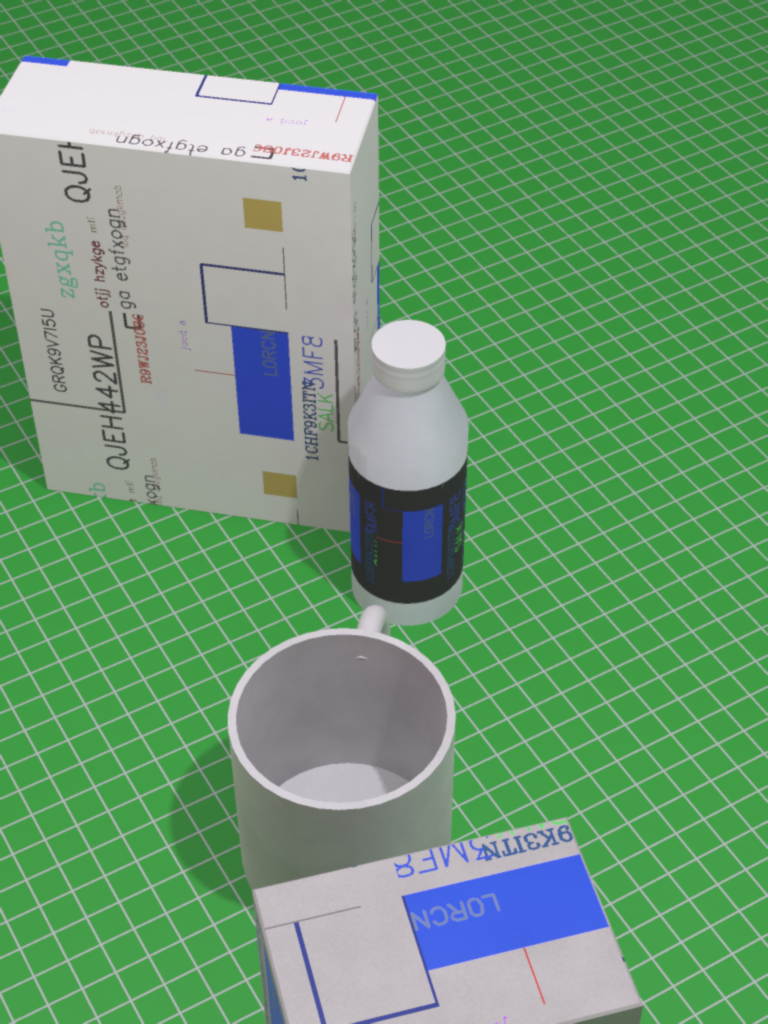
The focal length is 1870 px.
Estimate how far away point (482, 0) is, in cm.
121.8
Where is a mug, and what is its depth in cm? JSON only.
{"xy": [340, 750], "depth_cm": 78.3}
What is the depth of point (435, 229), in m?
1.050
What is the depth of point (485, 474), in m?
0.915
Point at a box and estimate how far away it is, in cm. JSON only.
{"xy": [192, 283], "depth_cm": 79.5}
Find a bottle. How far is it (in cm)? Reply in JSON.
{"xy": [408, 479], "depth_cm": 78.0}
